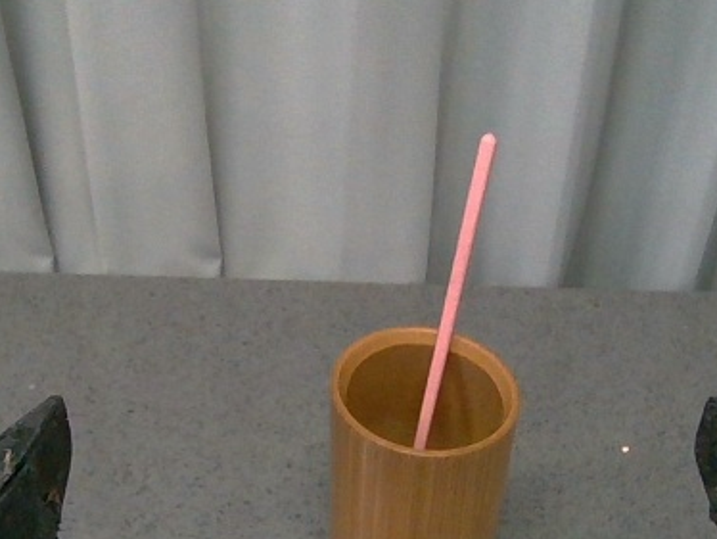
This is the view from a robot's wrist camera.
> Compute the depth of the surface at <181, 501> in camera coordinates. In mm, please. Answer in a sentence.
The surface at <181, 501> sits about 437 millimeters away.
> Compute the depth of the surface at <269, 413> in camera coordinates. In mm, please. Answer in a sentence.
The surface at <269, 413> sits about 501 millimeters away.
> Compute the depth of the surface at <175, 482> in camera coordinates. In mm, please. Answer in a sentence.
The surface at <175, 482> sits about 448 millimeters away.
